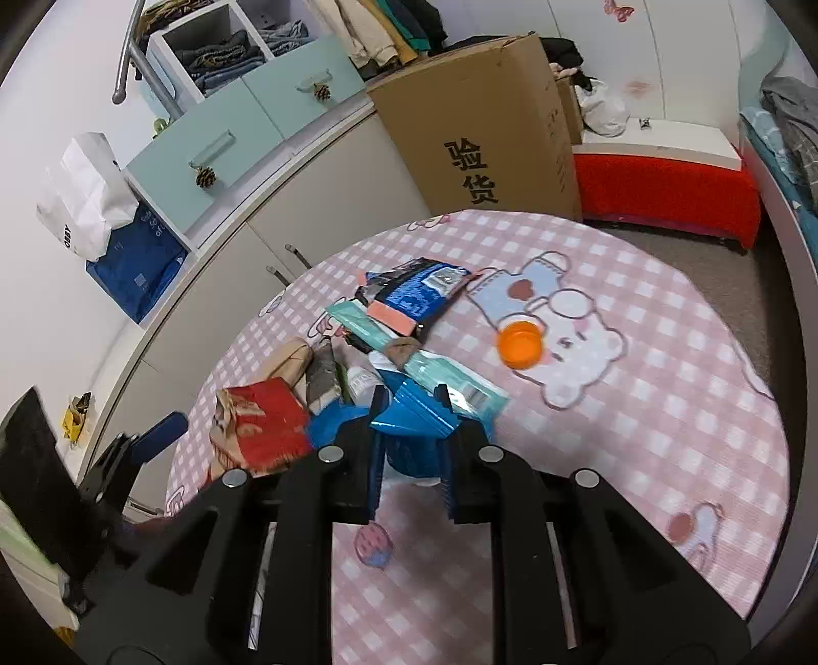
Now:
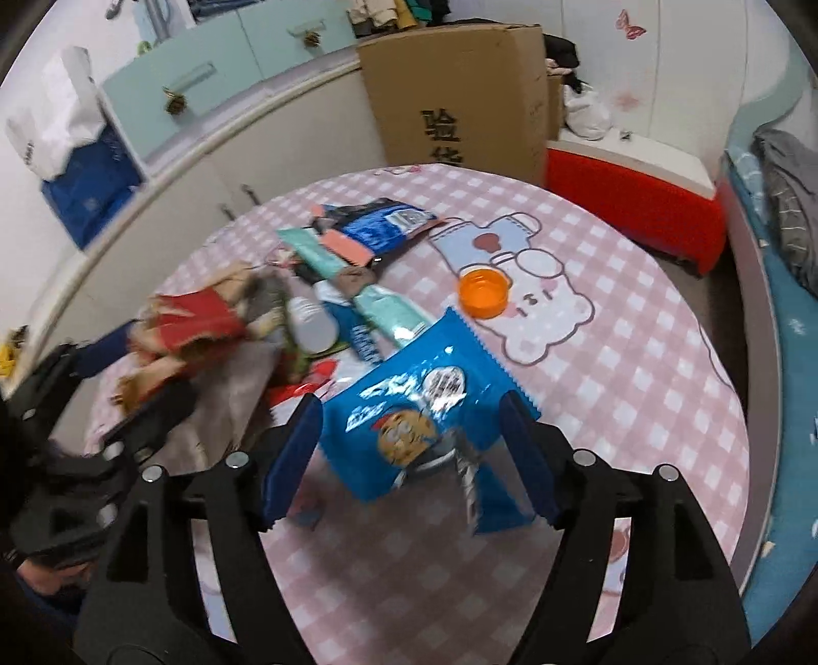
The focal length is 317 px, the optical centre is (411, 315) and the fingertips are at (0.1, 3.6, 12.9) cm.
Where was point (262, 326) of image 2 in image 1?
[323, 403]
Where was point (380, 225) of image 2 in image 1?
[419, 291]
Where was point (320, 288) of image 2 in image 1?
[372, 358]
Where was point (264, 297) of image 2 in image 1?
[322, 375]
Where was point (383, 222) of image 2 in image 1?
[421, 288]
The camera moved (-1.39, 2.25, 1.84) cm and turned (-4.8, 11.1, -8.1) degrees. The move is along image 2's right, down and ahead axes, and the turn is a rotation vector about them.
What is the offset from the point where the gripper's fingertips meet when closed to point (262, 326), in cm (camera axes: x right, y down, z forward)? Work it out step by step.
In image 1: (323, 403)
Lens distortion: small
Without the rotation = (323, 403) rotated by (4.8, -11.1, 8.1) degrees = (244, 362)
Disparity in y = 362 - 326 = 36 px
Pixels from centre = 362 - 315 = 47 px
Depth = (focal length × move down - pixels from centre × move ahead) / disparity = (317 × 2.25 - 47 × 1.84) / 36 = (713.25 - 86.48) / 36 = 626.77 / 36 = 17.4 cm
Right of the camera ≈ -8.9 cm
Down from the camera ≈ 0.6 cm
From the fingertips = (right, down, depth) - fingertips = (-8.9, 0.6, 17.4) - (0.1, 3.6, 12.9) = (-9.0, -3.0, 4.5) cm
Between the fingers? no
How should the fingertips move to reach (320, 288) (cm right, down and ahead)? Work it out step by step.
In image 1: (372, 358)
Lens distortion: small
Without the rotation = (372, 358) rotated by (4.8, -11.1, 8.1) degrees = (304, 322)
Disparity in y = 322 - 288 = 34 px
Pixels from centre = 322 - 315 = 7 px
Depth = (focal length × move down - pixels from centre × move ahead) / disparity = (317 × 2.25 - 7 × 1.84) / 34 = (713.25 - 12.88) / 34 = 700.37 / 34 = 20.6 cm
Right of the camera ≈ -6.1 cm
Down from the camera ≈ -1.8 cm
From the fingertips = (right, down, depth) - fingertips = (-6.1, -1.8, 20.6) - (0.1, 3.6, 12.9) = (-6.2, -5.4, 7.7) cm
Between the fingers? no
